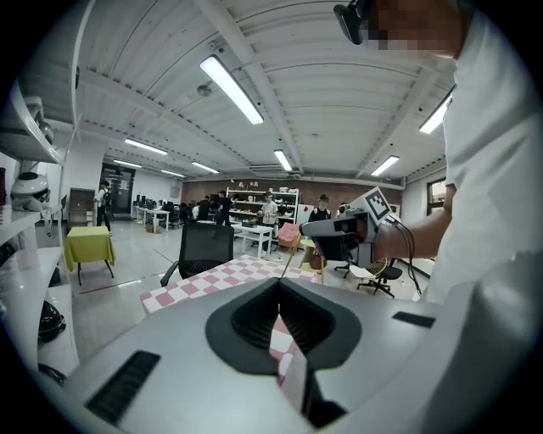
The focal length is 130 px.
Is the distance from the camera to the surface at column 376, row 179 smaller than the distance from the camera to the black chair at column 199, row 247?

No

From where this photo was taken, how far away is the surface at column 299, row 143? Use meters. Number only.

2.924

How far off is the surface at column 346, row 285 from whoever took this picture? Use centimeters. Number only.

203.6

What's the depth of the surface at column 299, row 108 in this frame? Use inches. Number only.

68.9

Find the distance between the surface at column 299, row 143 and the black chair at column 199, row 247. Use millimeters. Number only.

3105

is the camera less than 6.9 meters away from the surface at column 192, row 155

Yes

